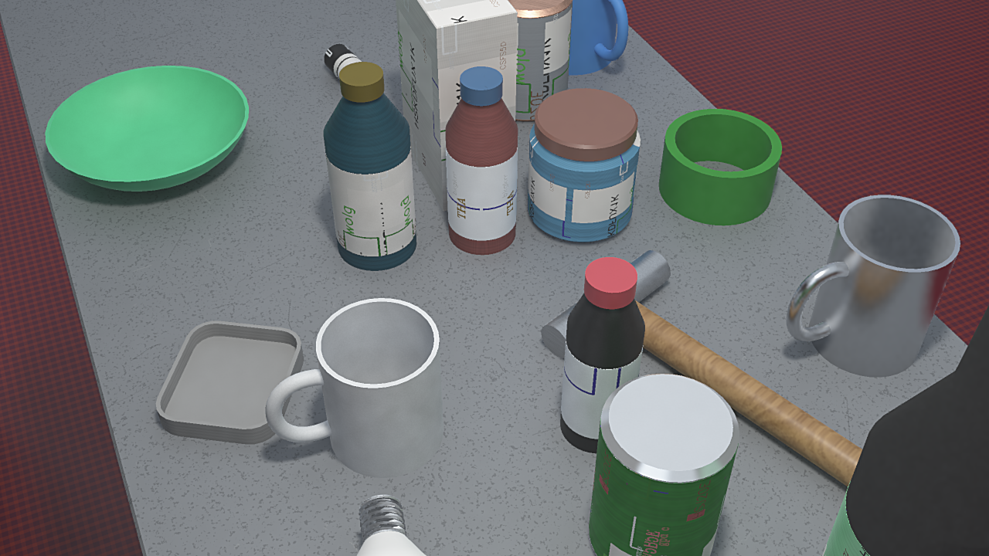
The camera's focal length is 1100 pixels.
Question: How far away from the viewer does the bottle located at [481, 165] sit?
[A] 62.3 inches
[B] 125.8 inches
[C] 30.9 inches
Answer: C

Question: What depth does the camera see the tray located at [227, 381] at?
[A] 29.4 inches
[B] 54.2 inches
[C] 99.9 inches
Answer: A

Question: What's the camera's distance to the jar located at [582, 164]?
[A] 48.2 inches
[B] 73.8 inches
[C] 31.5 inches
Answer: C

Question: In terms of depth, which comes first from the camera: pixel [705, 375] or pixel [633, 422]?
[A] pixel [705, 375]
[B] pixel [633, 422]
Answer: B

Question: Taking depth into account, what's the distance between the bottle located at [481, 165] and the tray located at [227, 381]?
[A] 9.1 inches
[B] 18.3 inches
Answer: A

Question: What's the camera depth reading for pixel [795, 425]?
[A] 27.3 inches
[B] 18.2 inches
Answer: A

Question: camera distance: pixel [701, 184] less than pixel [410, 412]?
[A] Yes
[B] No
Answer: B

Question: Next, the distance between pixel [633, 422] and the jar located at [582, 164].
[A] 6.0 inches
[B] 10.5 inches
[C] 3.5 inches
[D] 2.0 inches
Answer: B

